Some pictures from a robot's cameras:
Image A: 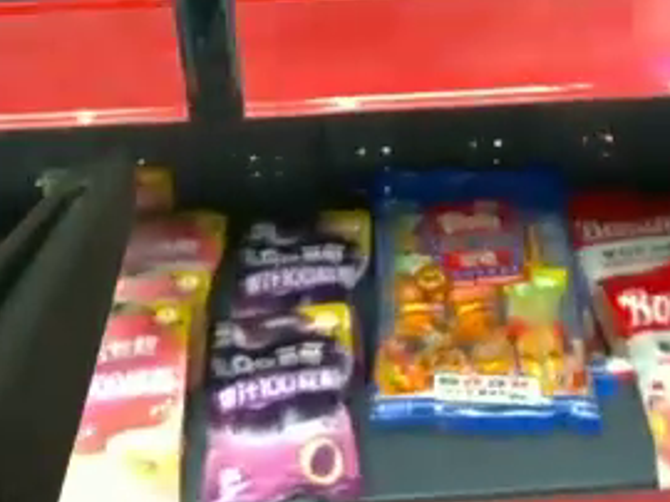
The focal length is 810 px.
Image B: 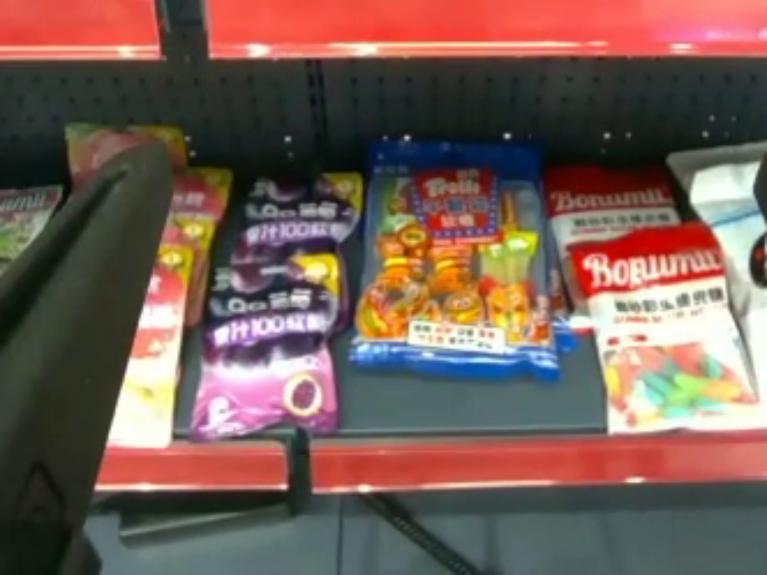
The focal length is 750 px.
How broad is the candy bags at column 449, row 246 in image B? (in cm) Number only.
15.0
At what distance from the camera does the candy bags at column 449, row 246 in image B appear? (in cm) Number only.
63.0
